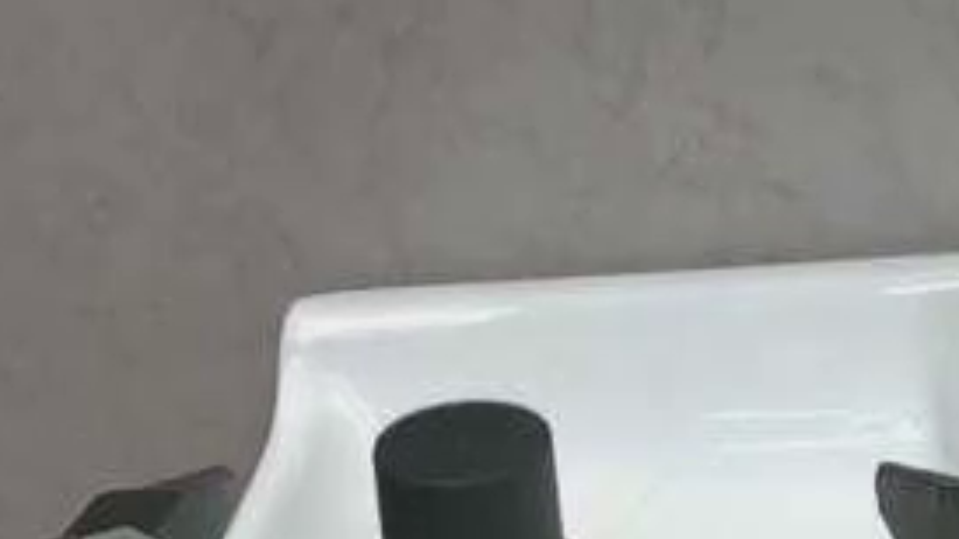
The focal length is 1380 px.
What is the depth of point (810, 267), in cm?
45.9
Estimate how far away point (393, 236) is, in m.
0.480
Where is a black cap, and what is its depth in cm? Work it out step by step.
Location: (467, 470)
Edge pixels: (379, 517), (553, 497)
Span in the image = √((553 - 379)² + (517 - 497)²) = 175 px
Physical span ≈ 3.2 cm
Depth = focal length · physical span / span in the image = 1380 · 3.2 / 175 = 25.2 cm
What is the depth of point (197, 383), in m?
0.504
